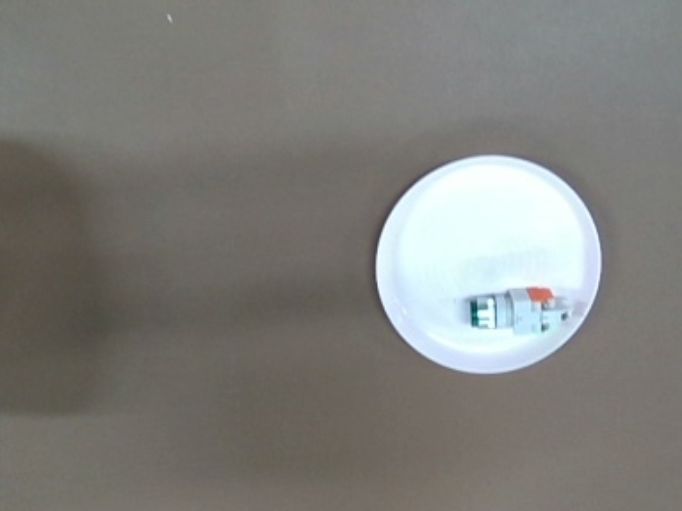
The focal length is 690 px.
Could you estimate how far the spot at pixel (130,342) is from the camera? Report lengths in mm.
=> Maybe 633 millimetres.
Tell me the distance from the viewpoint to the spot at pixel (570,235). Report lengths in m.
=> Around 0.56 metres.
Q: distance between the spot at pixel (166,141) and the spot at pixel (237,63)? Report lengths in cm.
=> ~9 centimetres
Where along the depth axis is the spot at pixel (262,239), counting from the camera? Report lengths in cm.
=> Depth: 60 centimetres.
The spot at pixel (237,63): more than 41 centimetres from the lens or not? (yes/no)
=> yes
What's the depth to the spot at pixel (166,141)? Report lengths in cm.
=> Estimated at 59 centimetres.
